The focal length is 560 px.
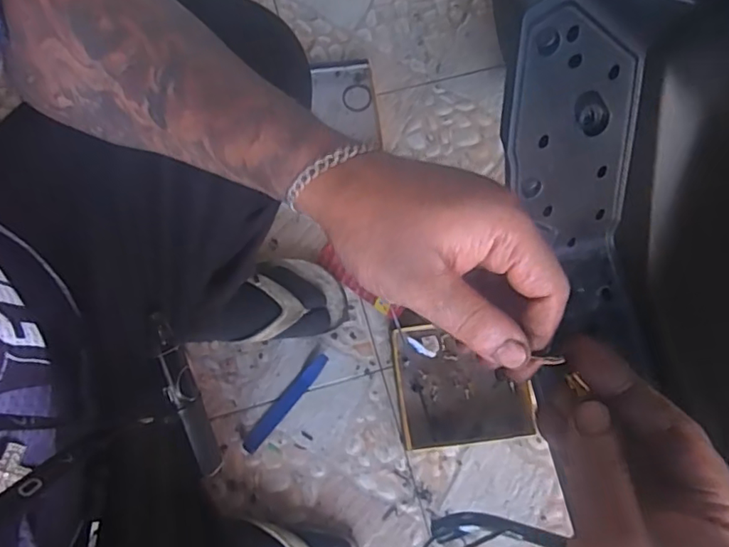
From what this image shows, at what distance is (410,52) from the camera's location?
888mm

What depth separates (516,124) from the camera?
0.416 meters

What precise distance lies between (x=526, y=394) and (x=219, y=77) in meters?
0.630

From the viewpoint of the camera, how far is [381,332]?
2.631ft

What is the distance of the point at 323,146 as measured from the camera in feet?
0.827

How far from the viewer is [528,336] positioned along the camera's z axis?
25.1cm

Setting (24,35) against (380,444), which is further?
(380,444)

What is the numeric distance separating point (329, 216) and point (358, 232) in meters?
0.016

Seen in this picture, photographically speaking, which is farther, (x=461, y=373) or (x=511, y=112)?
(x=461, y=373)

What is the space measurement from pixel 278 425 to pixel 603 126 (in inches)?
21.68

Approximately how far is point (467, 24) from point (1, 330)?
2.780ft

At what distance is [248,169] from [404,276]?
9.5 centimetres

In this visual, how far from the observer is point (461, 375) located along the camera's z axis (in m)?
0.791

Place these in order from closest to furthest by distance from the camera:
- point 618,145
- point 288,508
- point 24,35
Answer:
point 24,35, point 618,145, point 288,508

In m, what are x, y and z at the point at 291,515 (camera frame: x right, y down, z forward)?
(-0.098, 0.324, 0.748)

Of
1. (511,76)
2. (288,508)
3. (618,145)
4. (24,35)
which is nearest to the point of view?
(24,35)

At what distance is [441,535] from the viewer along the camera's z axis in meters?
0.647

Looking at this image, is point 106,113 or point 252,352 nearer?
point 106,113

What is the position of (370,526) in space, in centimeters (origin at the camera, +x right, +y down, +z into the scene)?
(0.7, 34.0, 75.3)

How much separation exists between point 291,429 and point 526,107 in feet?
1.765

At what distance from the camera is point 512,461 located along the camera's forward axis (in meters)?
0.779

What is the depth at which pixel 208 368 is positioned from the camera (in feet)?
2.546

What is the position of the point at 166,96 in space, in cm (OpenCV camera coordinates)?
(-9.8, -8.8, 27.4)
